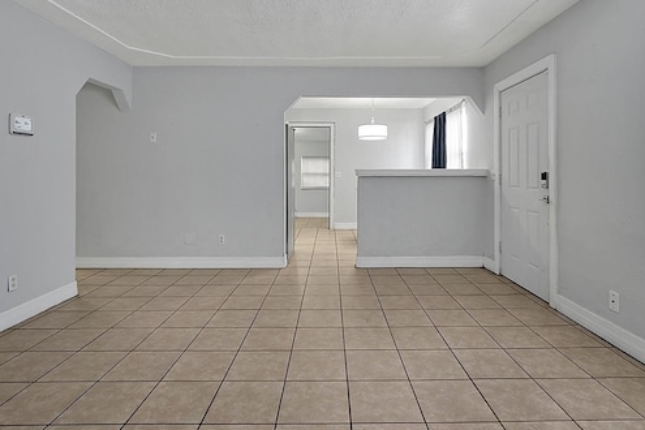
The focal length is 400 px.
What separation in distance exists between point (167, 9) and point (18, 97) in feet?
4.21

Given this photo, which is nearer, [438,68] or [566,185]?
[566,185]

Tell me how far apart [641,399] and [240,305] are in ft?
9.24

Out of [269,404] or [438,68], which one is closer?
[269,404]

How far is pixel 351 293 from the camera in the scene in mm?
3839

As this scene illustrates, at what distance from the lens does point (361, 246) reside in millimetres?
4965

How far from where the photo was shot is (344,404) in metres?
1.93

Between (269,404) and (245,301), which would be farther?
(245,301)

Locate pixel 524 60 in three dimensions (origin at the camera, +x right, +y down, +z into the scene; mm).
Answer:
(1921, -1466, 3669)

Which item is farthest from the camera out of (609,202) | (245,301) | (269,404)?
(245,301)

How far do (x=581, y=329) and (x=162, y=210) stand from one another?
4466 millimetres

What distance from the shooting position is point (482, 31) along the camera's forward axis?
356 cm

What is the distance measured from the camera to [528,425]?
171cm

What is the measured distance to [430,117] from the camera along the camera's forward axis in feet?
26.1

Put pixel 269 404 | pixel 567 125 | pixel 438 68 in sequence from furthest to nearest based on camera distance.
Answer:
pixel 438 68 → pixel 567 125 → pixel 269 404

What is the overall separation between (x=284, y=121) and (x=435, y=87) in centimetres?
187

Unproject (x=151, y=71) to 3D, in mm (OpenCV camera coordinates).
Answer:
(-1986, -1696, 4904)

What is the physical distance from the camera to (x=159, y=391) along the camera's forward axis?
213cm

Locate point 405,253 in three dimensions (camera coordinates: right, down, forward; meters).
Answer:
(1.04, 0.47, 4.94)

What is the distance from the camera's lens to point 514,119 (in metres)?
3.95

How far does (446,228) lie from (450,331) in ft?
7.39

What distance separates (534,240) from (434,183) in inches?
60.7

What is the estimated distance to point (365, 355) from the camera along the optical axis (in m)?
2.48
